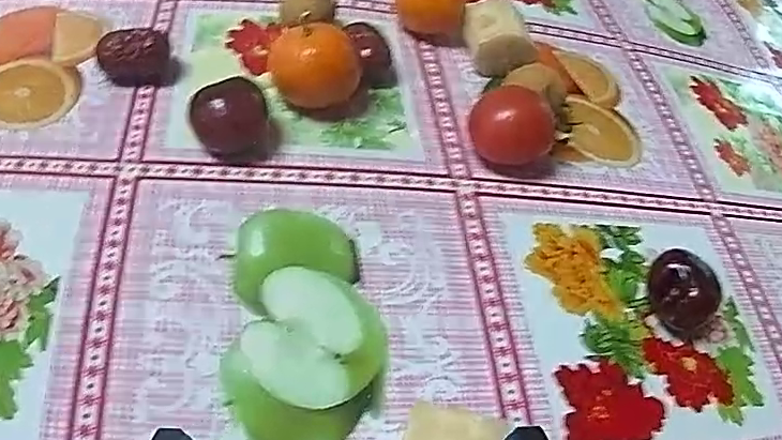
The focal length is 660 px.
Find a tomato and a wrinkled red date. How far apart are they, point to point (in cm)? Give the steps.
Tomato: pixel (510, 124), depth ≈ 23.6 cm
Wrinkled red date: pixel (135, 57), depth ≈ 24.0 cm
Gap in the image plane ≈ 14.6 cm
Depth gap = 24.0 − 23.6 = 0.4 cm
Distance = √(gap in the image plane² + depth gap²) = √(14.6² + 0.4²) = 14.6 cm
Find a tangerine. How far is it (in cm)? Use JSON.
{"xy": [314, 62], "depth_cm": 23.7}
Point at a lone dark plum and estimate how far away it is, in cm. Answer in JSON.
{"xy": [683, 292], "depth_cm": 20.5}
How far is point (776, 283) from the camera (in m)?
0.241
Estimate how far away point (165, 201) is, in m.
0.219
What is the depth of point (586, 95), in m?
0.295
